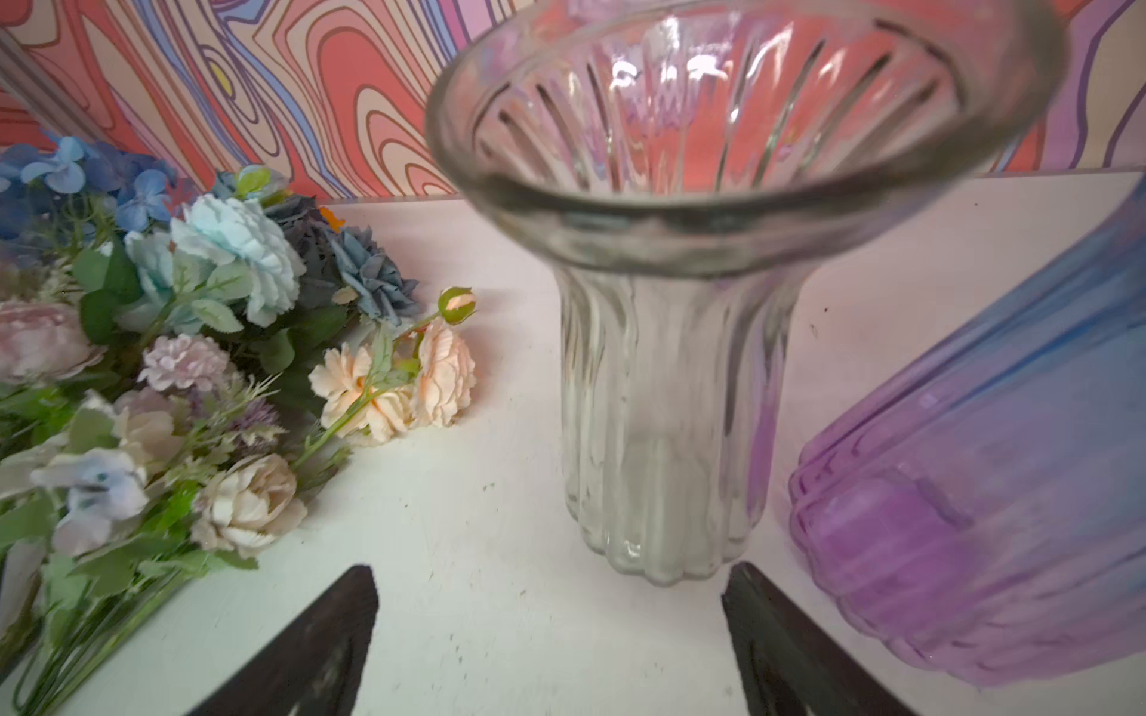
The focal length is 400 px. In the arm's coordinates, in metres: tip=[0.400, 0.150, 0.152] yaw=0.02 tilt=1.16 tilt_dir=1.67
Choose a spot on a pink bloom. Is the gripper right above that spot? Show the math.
Pink bloom: pixel (185, 361)
Going straight down, the gripper lands at: (596, 648)
Error right in the image ≈ -0.226 m
Error up in the image ≈ 0.132 m
Image right, in the arm's axes = (cos(yaw), sin(yaw)) = (cos(0.02), sin(0.02)) = (1.000, 0.020)
Image up, in the arm's axes = (-sin(yaw), cos(yaw)) = (-0.020, 1.000)
Move = error right × image right + error up × image up = -0.226 × (1.000, 0.020) + 0.132 × (-0.020, 1.000) = (-0.229, 0.127) m
Goal = tip + move = (0.400, 0.150) + (-0.229, 0.127) = (0.171, 0.277) m
Distance to move = √((-0.229)² + 0.127²) = 0.262 m
Lined up (within 0.02 m)? 0.262 ≥ 0.02, so no
